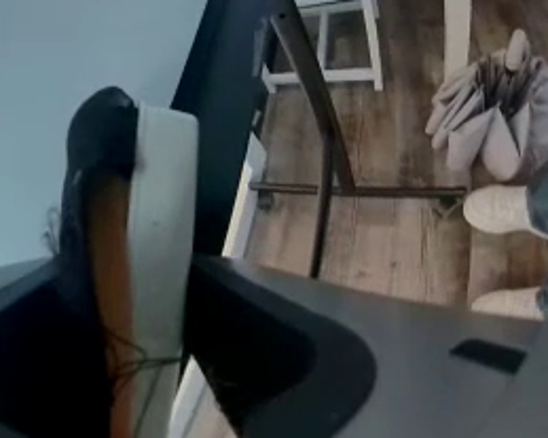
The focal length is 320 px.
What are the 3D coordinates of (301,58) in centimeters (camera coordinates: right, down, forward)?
(5.2, -22.0, 44.0)

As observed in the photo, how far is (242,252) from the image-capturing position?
101.8 cm

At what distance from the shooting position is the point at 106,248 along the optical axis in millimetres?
85

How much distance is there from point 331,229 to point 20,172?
36.50 inches

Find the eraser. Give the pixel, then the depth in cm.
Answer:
(149,180), 9.0 cm

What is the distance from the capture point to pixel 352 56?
114.4cm

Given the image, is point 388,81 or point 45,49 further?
point 388,81

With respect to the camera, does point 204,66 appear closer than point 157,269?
No

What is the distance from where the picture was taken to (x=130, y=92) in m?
0.135

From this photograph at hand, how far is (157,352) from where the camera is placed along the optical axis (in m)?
0.097

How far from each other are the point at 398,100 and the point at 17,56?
3.695ft

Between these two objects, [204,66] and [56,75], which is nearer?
[56,75]

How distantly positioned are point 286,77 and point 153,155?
1.170m

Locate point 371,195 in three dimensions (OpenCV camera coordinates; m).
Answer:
(0.252, -0.052, 0.906)

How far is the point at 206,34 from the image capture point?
184mm

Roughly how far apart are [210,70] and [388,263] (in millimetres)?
838

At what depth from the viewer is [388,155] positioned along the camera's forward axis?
1.006 m

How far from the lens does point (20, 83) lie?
0.081m
